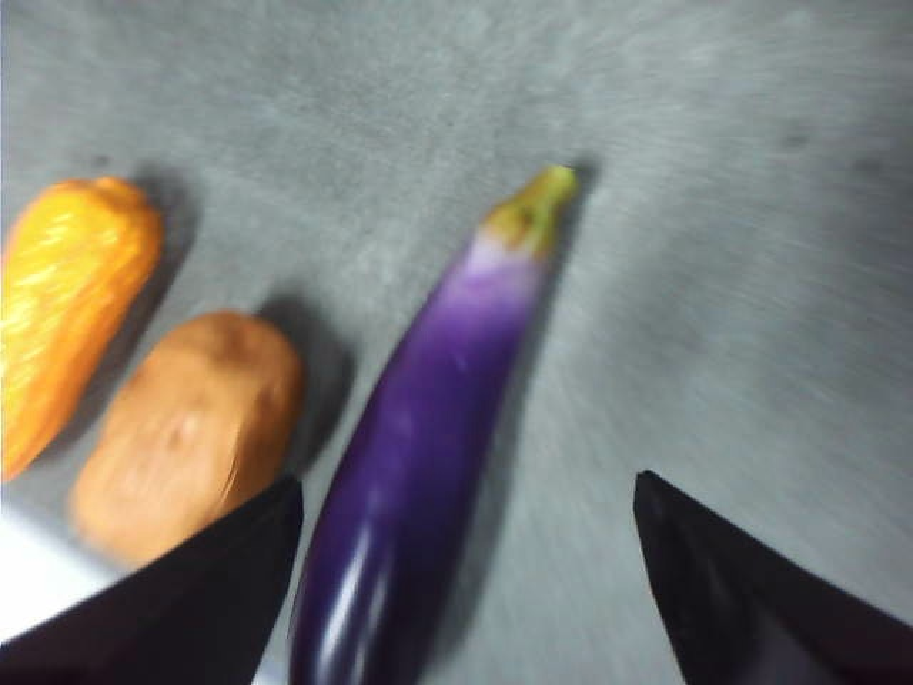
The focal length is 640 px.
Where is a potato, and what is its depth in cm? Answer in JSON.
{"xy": [184, 430], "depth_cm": 20.9}
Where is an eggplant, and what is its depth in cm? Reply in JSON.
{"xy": [414, 457], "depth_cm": 19.6}
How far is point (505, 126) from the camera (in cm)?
24.0
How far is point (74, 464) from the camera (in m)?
0.277
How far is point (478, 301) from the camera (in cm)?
21.4
